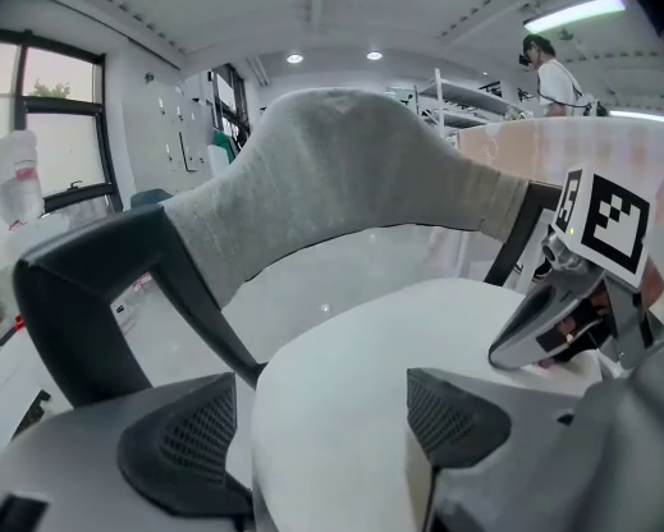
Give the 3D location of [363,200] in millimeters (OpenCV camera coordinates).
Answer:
(57, -118, 337)

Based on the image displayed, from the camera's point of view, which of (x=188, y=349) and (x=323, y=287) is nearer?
(x=188, y=349)

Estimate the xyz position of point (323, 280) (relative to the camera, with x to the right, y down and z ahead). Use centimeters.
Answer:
(-6.1, 9.9, 130.4)

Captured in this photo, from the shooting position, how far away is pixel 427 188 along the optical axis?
32.7 centimetres

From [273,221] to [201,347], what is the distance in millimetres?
911

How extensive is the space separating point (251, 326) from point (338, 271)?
716 millimetres

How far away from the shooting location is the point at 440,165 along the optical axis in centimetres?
30.8

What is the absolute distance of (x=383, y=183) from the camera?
0.33 meters

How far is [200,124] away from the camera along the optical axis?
170.4 centimetres

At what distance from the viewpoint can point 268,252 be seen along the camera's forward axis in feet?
0.84

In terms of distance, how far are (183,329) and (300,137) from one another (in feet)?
3.84

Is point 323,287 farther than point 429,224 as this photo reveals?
Yes

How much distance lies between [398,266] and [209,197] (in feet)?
4.58

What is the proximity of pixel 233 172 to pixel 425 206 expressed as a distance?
319mm

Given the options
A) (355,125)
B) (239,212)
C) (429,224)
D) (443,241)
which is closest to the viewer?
(239,212)

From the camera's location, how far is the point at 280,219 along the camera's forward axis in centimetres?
26.8

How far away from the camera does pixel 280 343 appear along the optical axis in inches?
32.46

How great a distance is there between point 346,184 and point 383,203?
0.251 ft

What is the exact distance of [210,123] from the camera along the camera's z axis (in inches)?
78.04

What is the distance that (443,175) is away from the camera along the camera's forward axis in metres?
0.31

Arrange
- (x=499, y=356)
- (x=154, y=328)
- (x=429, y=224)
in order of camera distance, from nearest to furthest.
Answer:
(x=499, y=356)
(x=429, y=224)
(x=154, y=328)

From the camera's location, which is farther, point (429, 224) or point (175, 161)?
point (175, 161)

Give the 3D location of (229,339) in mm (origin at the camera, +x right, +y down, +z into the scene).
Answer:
(-109, 77, 182)
